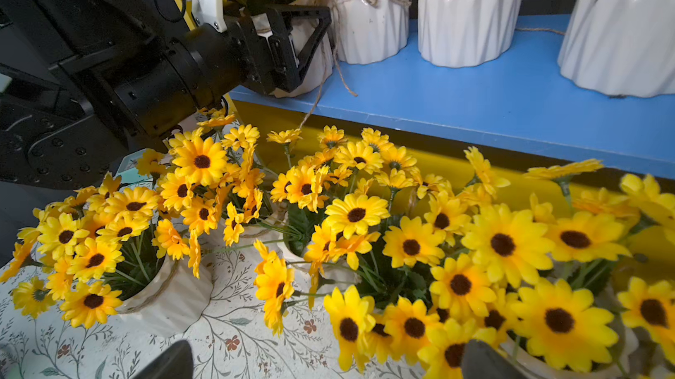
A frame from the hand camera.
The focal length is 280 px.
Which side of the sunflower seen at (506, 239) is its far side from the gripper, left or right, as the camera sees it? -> Right.
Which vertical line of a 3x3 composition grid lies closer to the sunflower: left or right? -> Right.
